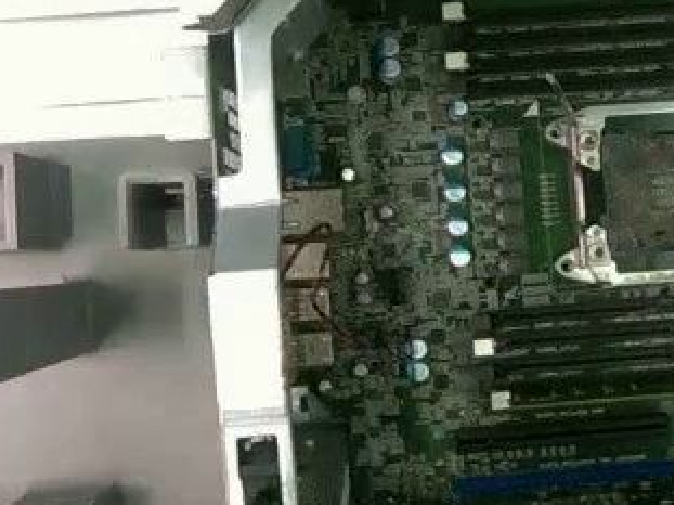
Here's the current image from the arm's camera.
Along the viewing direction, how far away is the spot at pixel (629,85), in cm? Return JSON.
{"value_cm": 35.0}
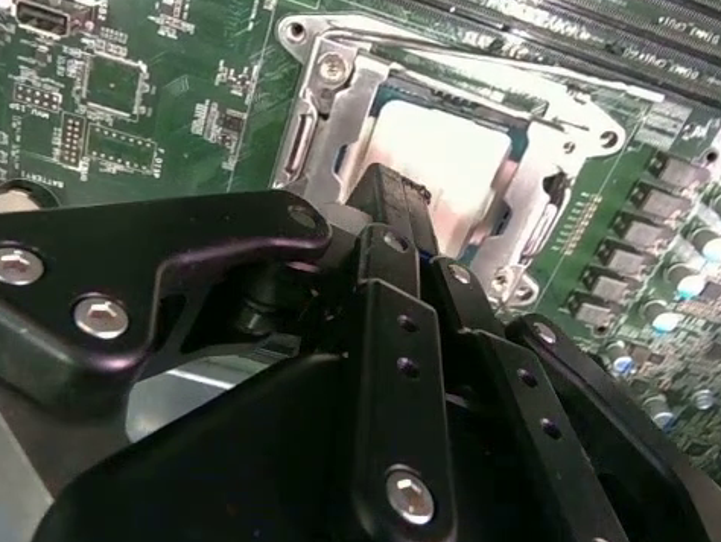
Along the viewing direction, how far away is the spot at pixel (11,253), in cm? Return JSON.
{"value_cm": 7.3}
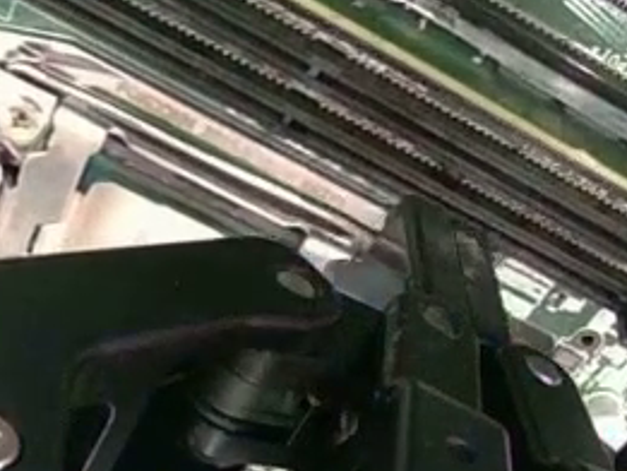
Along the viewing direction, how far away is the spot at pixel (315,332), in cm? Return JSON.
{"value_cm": 11.0}
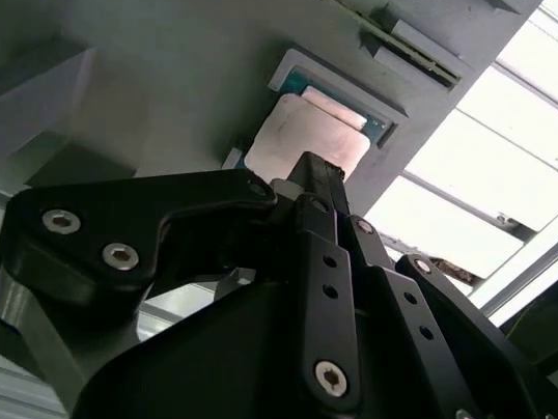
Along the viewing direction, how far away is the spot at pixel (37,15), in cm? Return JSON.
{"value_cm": 15.8}
